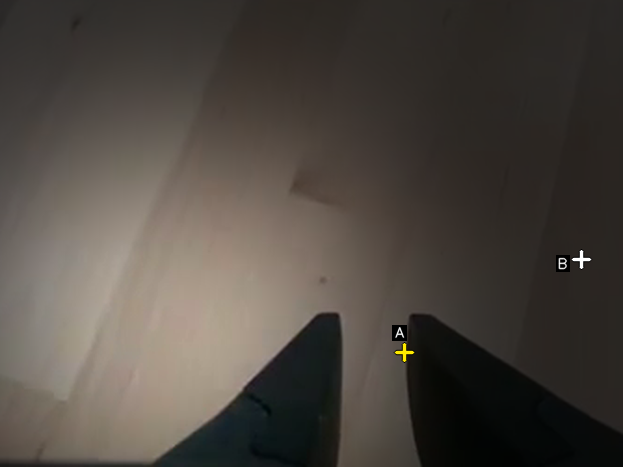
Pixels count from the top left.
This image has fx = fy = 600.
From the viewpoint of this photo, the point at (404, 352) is 20.9 centimetres away.
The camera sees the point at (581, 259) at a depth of 21.8 centimetres.
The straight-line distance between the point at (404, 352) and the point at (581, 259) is 7.4 centimetres.
